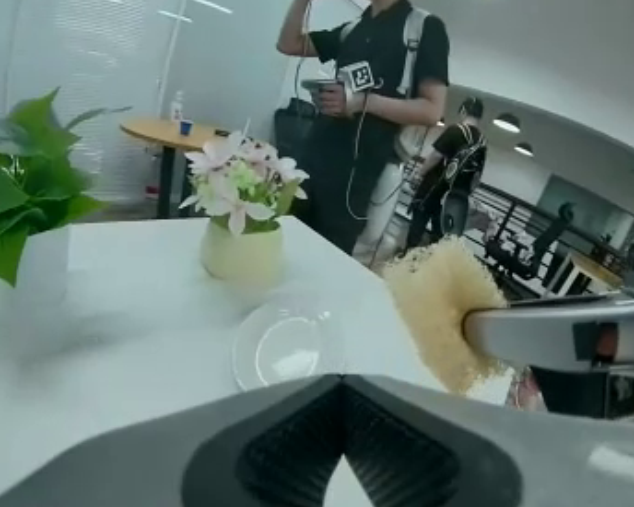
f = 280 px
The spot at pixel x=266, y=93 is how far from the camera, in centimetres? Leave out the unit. 223.8
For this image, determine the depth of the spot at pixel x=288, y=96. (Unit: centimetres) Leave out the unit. 237.7
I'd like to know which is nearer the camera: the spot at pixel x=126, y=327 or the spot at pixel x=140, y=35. spot at pixel x=126, y=327
